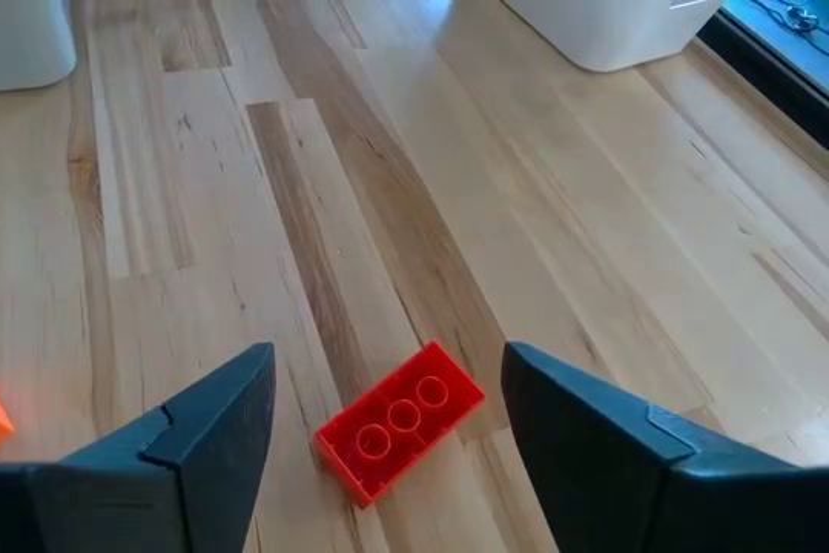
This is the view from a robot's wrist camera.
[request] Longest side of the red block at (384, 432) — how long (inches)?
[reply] I make the red block at (384, 432) about 2.6 in.
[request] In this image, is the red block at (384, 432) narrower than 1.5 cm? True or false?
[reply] False
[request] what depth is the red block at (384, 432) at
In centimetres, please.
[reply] Roughly 18.5 cm from the viewpoint.
